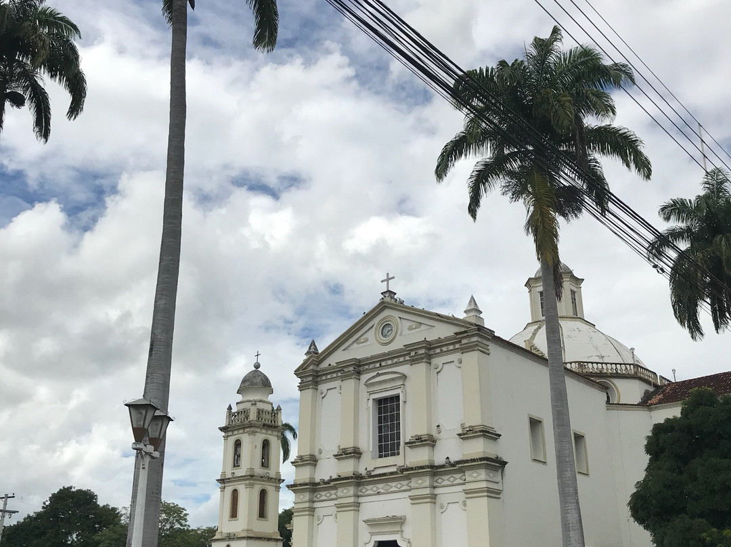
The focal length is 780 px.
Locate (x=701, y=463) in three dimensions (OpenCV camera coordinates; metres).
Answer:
(8.49, 4.80, 19.62)

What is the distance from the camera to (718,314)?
23.6 meters

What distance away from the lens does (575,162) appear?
733 inches

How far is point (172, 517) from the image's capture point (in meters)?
53.5

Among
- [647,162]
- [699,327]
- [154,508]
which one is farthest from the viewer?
[699,327]

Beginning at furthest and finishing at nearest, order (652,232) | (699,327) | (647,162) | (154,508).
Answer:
(699,327) > (647,162) > (652,232) > (154,508)

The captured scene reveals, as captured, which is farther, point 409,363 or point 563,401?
point 409,363

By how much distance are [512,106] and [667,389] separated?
54.7 ft

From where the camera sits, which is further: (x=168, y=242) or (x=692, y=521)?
(x=692, y=521)

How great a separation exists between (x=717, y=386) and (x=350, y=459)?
13.8 metres

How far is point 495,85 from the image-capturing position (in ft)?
64.5

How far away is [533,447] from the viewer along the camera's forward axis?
25.3 m

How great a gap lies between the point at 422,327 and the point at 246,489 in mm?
23083

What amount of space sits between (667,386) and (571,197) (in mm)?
15322

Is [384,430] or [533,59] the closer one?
[533,59]

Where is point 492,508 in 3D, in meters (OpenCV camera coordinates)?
(3.63, 6.72, 22.25)

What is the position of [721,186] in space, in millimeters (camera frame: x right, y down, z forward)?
(11138, -2724, 24328)

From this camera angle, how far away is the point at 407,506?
949 inches

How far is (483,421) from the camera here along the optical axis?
915 inches

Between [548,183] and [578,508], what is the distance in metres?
7.60

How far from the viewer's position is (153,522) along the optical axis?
11.0 m

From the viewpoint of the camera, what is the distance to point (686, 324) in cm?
2391

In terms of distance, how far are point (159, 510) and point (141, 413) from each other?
7.66 ft
